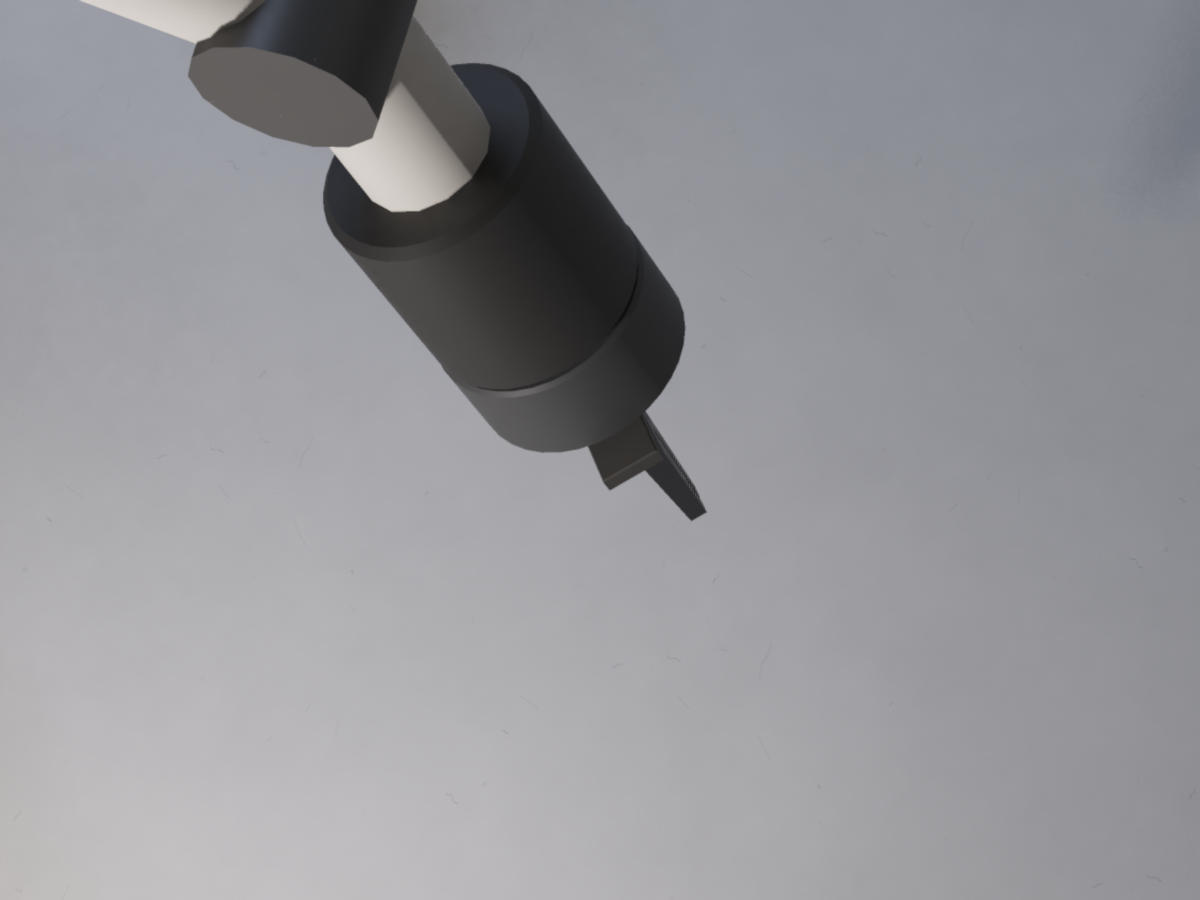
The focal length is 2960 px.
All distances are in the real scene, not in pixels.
Euclidean pixel column 26, row 725–pixel column 562, row 193: 0.4 m
lens-to-pixel column 425, row 523 distance: 1.2 m
pixel column 425, row 523 → pixel column 189, row 453 length: 0.1 m
spatial distance pixel column 966, row 153 to pixel column 235, row 110: 0.5 m
depth to pixel column 26, row 725: 1.2 m
pixel column 966, row 153 depth (from camera): 1.3 m
